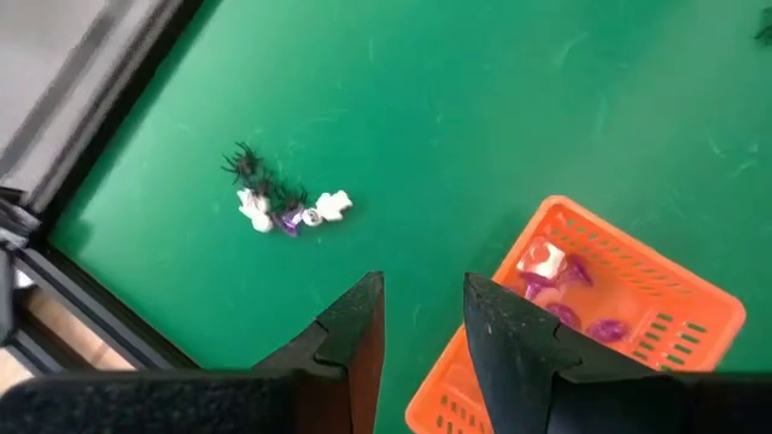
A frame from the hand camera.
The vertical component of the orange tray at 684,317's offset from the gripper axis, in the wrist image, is 3 inches down.
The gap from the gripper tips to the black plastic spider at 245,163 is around 9 inches.
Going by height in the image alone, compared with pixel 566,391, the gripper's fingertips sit higher.
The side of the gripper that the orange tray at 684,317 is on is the right.
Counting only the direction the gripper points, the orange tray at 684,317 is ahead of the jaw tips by 4 inches.
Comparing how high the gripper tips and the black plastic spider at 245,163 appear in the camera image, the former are lower.
